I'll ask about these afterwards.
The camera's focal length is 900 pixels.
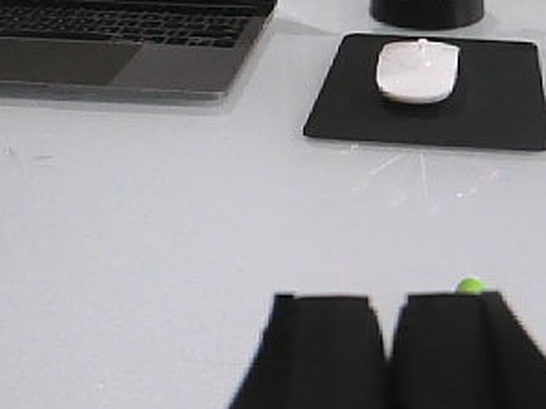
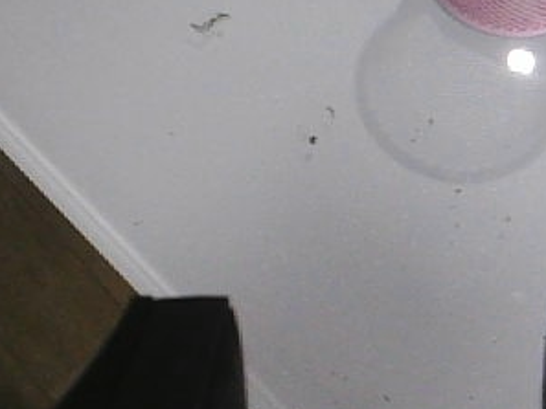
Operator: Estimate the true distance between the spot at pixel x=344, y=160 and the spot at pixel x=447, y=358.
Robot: I'd say 0.092 m.
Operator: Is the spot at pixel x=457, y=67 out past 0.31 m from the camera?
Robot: Yes
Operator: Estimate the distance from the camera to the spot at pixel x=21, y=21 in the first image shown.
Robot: About 0.787 m from the camera.
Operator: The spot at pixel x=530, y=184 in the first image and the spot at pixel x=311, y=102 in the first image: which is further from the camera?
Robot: I think the spot at pixel x=311, y=102 in the first image.
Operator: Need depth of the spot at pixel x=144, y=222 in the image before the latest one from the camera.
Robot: Roughly 0.510 m.
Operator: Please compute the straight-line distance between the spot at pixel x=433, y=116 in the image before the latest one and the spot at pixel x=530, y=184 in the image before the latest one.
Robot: They're about 0.104 m apart.
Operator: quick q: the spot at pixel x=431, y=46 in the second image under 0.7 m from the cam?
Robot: Yes
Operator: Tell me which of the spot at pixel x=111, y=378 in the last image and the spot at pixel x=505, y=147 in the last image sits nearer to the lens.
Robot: The spot at pixel x=111, y=378 in the last image is closer.
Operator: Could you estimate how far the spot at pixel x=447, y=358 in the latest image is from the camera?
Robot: 0.349 m from the camera.
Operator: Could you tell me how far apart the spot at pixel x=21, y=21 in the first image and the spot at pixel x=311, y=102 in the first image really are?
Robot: roughly 0.291 m
